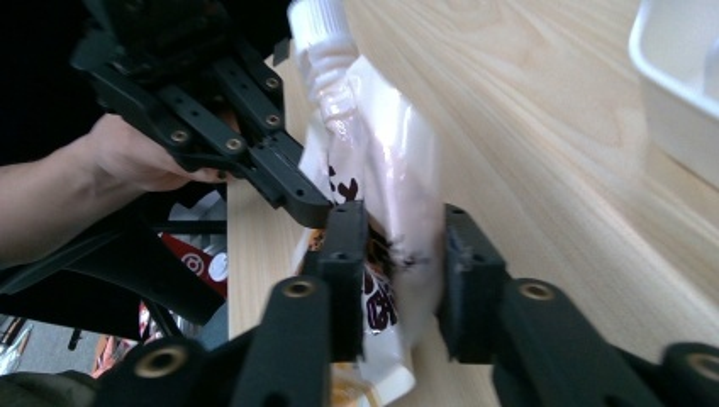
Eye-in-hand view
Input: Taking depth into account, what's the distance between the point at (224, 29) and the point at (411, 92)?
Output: 12.9 centimeters
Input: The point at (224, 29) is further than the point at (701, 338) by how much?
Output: 6.9 centimeters
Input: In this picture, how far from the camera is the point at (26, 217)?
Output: 31.9 centimeters
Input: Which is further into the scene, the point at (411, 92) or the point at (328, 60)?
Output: the point at (411, 92)
